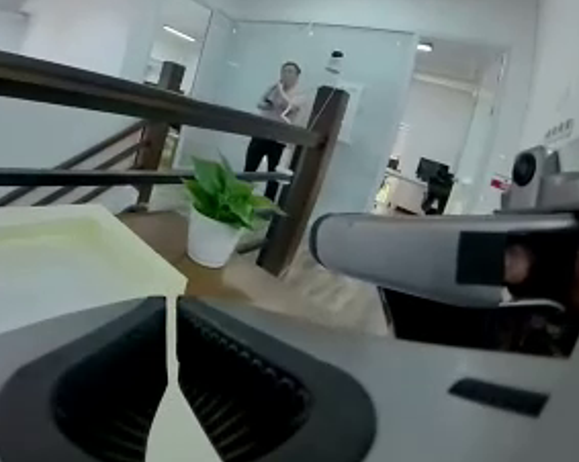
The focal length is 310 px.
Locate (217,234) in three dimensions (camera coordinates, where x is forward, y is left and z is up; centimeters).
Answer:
(52.3, 11.8, -0.8)

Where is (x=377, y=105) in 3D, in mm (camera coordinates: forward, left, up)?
(3363, -1029, 1321)

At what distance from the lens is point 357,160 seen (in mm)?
3527

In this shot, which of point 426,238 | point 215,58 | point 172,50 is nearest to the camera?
point 426,238

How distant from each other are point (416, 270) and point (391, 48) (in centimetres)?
384.1

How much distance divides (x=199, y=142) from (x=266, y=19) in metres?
1.984

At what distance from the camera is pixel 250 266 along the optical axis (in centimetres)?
63.0

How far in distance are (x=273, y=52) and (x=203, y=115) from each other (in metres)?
3.572

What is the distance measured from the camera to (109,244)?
16.08 inches

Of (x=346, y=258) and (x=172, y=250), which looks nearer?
(x=346, y=258)

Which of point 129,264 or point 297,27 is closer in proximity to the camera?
point 129,264

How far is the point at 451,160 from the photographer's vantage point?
16.484 ft

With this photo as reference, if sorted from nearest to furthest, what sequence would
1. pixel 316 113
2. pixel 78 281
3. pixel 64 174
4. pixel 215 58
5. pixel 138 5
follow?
1. pixel 78 281
2. pixel 64 174
3. pixel 316 113
4. pixel 138 5
5. pixel 215 58

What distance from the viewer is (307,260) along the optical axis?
2.818m

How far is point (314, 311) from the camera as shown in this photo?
57.5 centimetres

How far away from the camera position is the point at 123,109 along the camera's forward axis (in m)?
0.545

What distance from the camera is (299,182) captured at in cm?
163.8

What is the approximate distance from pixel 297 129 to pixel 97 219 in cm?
102.5

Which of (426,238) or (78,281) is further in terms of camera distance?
(78,281)

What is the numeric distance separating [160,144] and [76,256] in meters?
2.204

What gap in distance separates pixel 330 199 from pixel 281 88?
135.9 centimetres

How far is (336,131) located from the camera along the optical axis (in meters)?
1.715

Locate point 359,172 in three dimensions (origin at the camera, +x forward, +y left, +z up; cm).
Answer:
(353.1, -78.0, 61.7)
